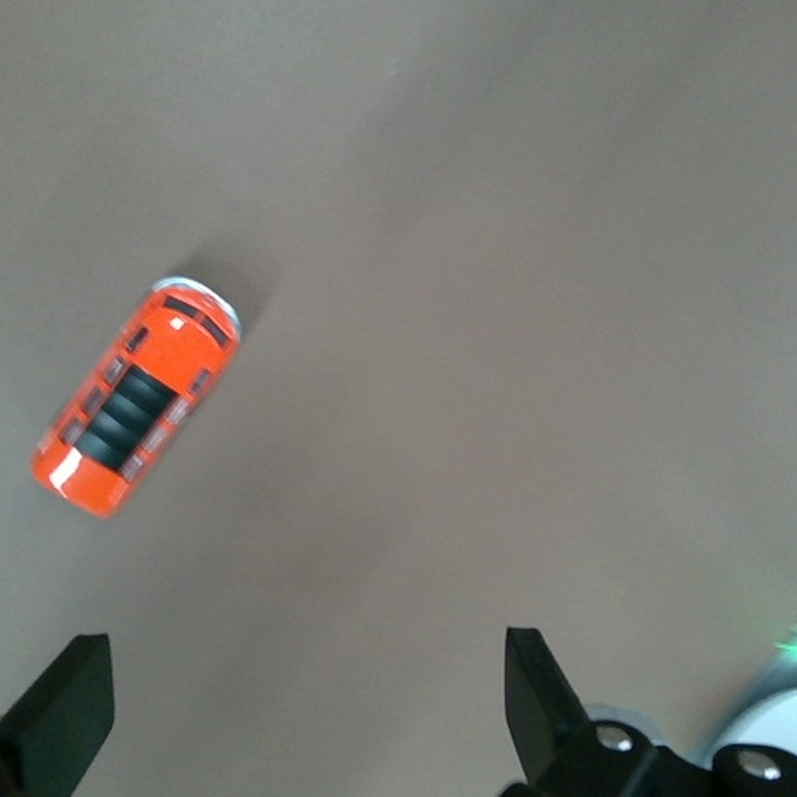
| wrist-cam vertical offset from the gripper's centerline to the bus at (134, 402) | 4.4 cm up |
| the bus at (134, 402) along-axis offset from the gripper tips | 15.4 cm |
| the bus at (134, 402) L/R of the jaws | Left |
